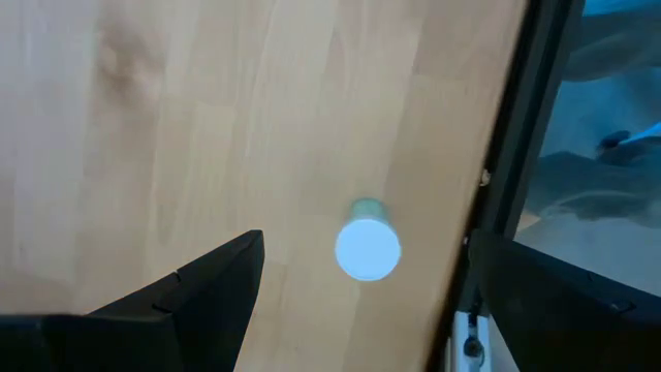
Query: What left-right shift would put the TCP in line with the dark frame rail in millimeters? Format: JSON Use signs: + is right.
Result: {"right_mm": 88}
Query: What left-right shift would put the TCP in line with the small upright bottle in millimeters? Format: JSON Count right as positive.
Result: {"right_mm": 4}
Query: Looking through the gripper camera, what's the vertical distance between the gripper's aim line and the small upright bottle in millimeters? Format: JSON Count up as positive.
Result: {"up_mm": -14}
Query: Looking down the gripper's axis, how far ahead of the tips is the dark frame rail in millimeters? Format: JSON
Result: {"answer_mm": 82}
